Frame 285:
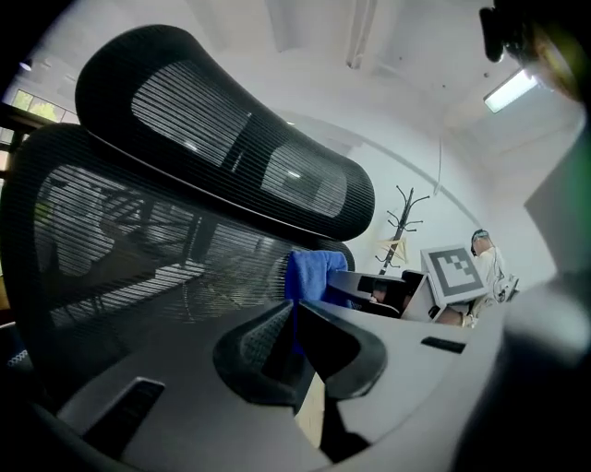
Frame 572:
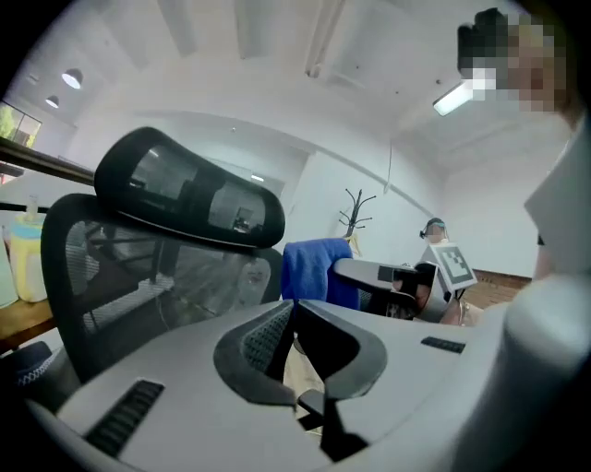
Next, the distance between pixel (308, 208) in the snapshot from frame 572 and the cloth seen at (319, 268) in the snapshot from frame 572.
It comes to 136.2 centimetres.
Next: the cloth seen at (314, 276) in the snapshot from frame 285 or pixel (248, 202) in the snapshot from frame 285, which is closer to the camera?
That would be pixel (248, 202) in the snapshot from frame 285.
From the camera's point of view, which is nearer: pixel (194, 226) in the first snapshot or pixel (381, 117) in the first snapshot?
That would be pixel (194, 226) in the first snapshot.
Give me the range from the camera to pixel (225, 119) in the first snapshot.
That's 11.0 centimetres.
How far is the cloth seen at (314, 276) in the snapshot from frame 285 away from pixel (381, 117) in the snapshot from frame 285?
My estimate is 197.9 centimetres.
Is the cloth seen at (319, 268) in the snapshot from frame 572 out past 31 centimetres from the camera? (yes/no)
no
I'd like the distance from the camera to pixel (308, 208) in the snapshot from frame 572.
About 148.0 centimetres from the camera.
